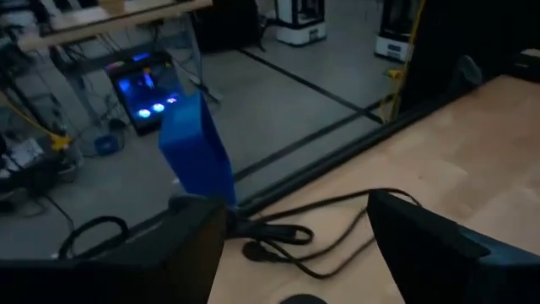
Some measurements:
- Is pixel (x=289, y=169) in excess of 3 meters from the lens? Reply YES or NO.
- NO
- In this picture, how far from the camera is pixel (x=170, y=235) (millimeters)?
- 69 millimeters
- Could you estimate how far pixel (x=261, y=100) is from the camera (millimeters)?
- 2477 millimeters
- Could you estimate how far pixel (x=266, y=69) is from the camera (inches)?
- 116.4 inches
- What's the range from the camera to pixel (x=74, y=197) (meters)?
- 1.775 meters
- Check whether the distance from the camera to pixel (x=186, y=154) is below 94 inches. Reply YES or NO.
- YES
